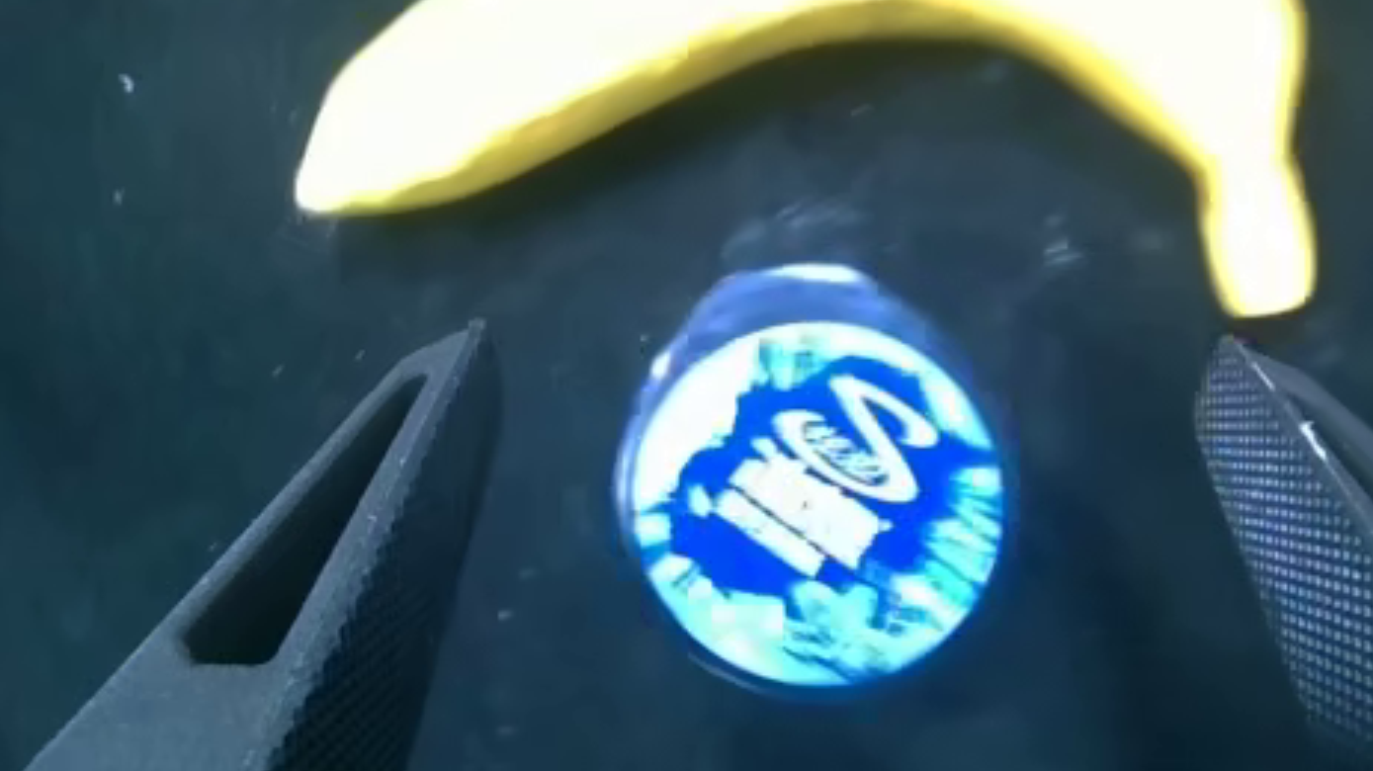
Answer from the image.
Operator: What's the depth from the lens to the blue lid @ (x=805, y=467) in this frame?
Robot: 0.106 m
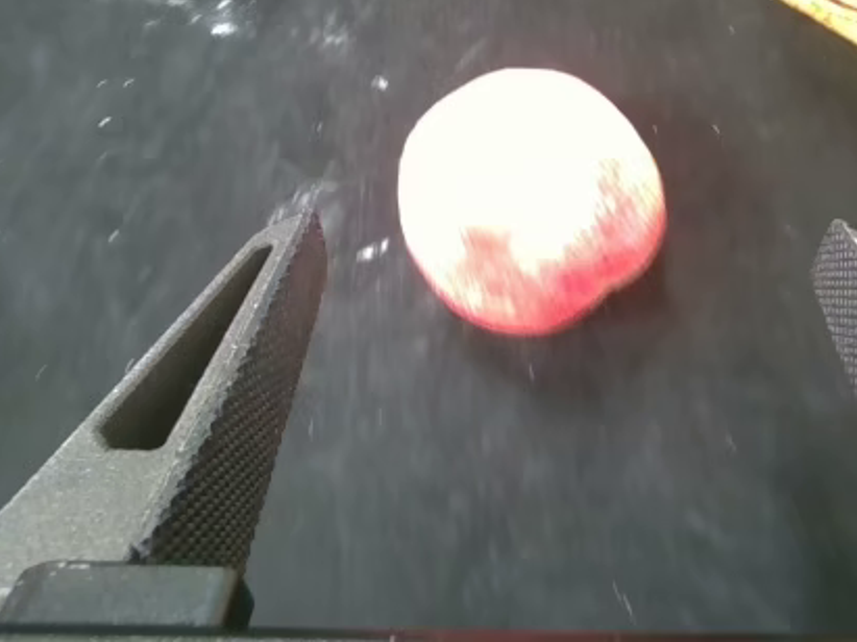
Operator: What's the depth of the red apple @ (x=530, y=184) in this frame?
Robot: 0.151 m
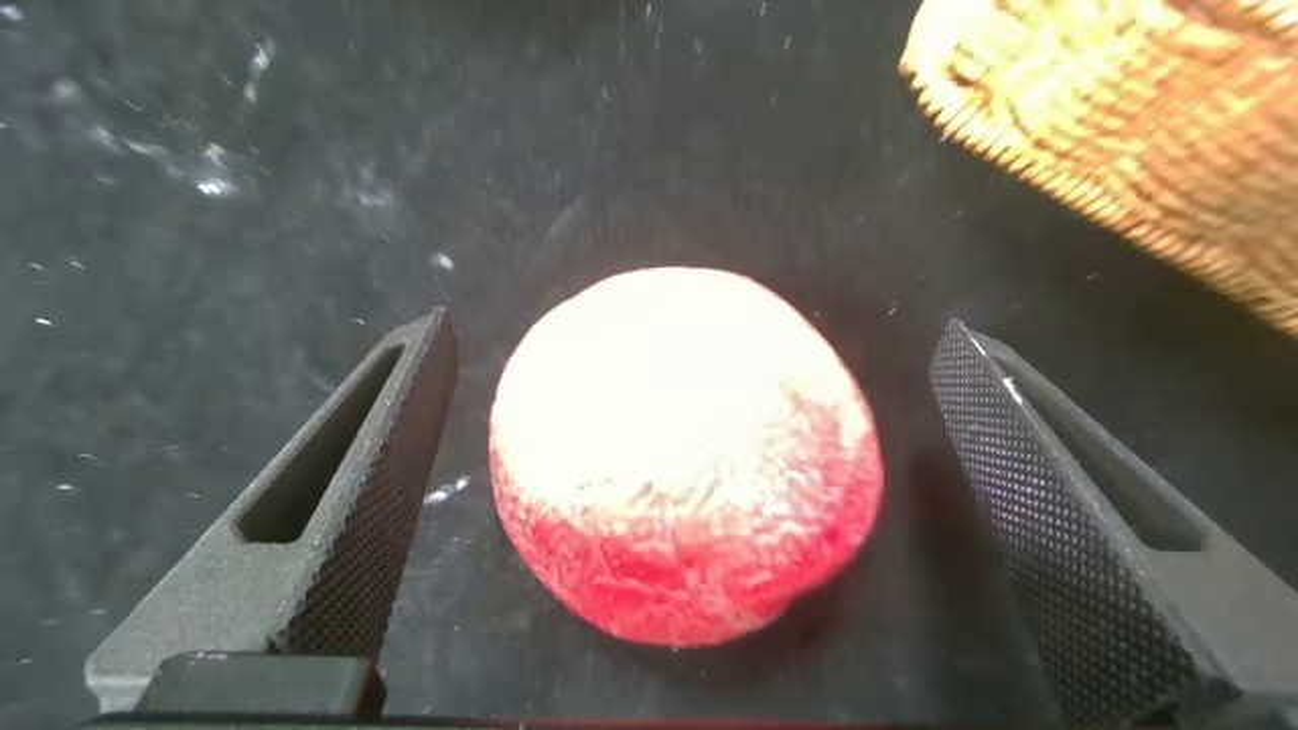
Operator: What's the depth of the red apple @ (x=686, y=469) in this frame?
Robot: 0.091 m
